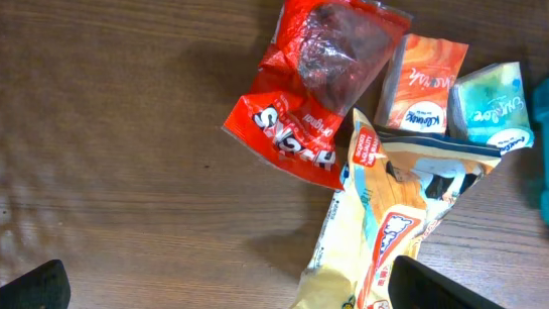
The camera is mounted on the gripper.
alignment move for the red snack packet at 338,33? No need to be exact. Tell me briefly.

Translate 8 cm right and 5 cm up.

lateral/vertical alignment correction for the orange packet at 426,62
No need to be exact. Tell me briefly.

The move is 15 cm right and 3 cm up.

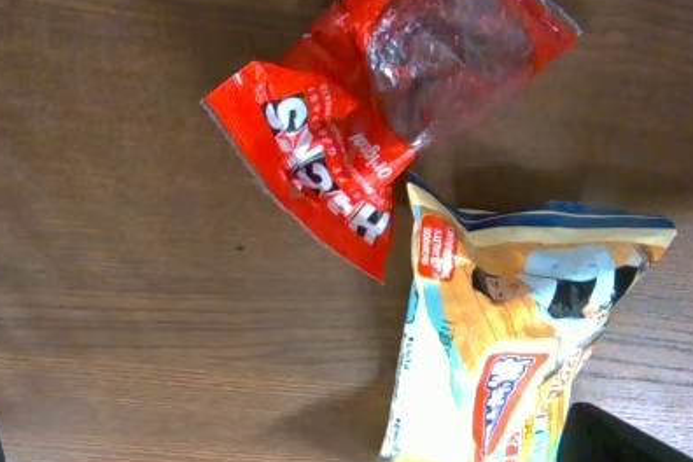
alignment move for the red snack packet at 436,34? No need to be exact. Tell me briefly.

Translate 7 cm right and 4 cm up.

